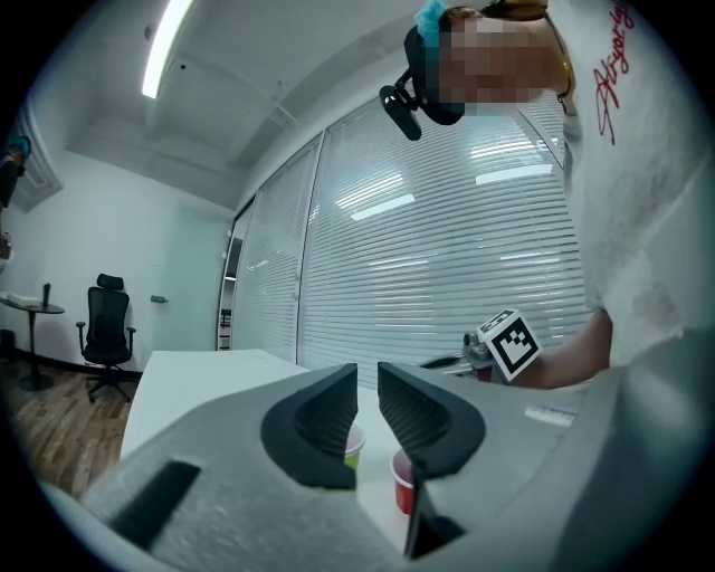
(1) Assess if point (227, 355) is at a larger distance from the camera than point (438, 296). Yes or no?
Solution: Yes
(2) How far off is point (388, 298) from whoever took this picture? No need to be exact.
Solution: Around 58 cm
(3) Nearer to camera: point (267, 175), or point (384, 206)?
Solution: Point (384, 206)
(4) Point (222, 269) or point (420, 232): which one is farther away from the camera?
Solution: Point (222, 269)
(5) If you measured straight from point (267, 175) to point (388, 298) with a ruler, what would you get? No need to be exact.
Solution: Around 196 cm
